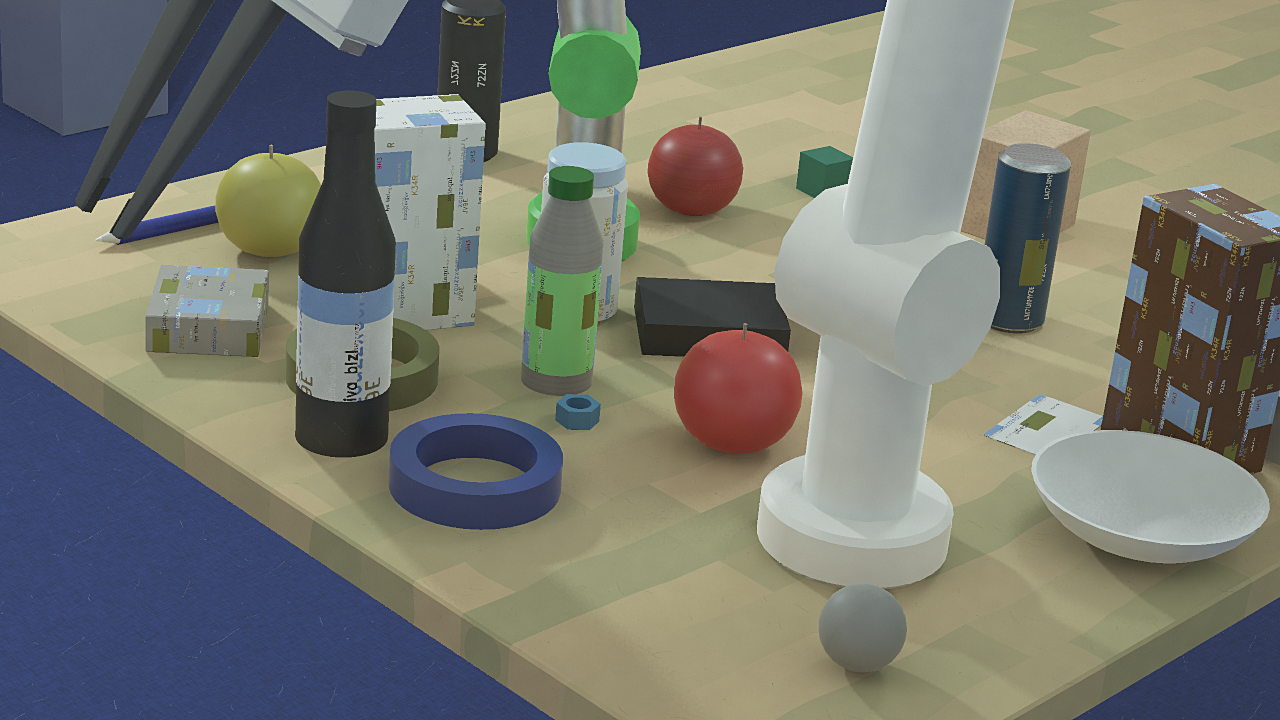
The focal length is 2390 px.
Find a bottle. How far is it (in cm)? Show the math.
Pixel: (345, 294)
Opposite edges: (341, 457), (351, 91)
Size in pixels = √((351 − 341)² + (457 − 91)²) = 366 px
True size ≈ 23.6 cm
Distance from the camera = focal length × true size / size in pixels = 2390 × 23.6 / 366 = 154.1 cm
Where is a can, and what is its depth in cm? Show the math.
Pixel: (1026, 231)
Opposite edges: (1006, 332), (1037, 144)
Size in pixels = √((1037 − 1006)² + (332 − 144)²) = 191 px
True size ≈ 14.1 cm
Distance from the camera = focal length × true size / size in pixels = 2390 × 14.1 / 191 = 176.4 cm
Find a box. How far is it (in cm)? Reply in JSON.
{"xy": [703, 312], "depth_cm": 170.8}
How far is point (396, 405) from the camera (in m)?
1.59
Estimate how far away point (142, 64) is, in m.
1.01
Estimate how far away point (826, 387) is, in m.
1.41
